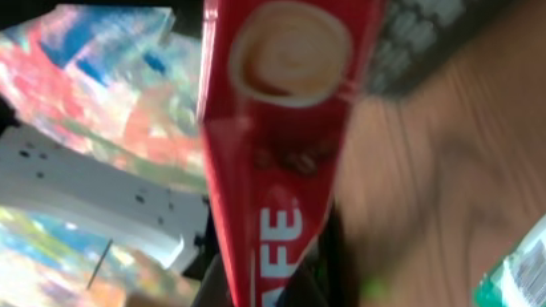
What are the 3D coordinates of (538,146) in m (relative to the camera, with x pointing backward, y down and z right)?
(-0.327, -0.005, 0.196)

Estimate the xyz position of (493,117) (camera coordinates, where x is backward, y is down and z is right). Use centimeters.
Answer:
(-37.7, -3.1, 18.8)

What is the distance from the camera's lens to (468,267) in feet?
1.12

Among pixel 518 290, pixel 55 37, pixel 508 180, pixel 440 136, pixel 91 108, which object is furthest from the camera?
pixel 91 108

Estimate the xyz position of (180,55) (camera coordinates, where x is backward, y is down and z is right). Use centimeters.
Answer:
(-95.0, -22.1, -20.9)

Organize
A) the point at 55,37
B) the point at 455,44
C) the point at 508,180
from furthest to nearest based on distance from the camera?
the point at 55,37 > the point at 455,44 > the point at 508,180

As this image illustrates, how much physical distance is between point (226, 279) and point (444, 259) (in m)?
0.33

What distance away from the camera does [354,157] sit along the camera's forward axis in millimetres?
557

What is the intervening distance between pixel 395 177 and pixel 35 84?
0.91 meters

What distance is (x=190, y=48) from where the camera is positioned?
937 millimetres

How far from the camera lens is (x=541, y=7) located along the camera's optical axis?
1.231 feet

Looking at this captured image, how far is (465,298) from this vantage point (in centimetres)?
33.3

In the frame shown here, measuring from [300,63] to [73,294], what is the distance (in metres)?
1.85

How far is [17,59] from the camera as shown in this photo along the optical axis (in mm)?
960

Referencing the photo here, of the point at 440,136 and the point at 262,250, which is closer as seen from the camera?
the point at 262,250

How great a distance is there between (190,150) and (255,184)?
1.09 metres

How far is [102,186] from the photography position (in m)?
0.38

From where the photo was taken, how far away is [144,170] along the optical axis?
1.19 metres

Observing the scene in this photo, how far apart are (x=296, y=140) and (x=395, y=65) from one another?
44.0cm

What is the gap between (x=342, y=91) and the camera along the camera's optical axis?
0.07 metres

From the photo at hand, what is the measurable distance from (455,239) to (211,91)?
34.3 cm

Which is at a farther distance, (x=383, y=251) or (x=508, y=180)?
(x=383, y=251)

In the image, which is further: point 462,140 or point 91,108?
point 91,108
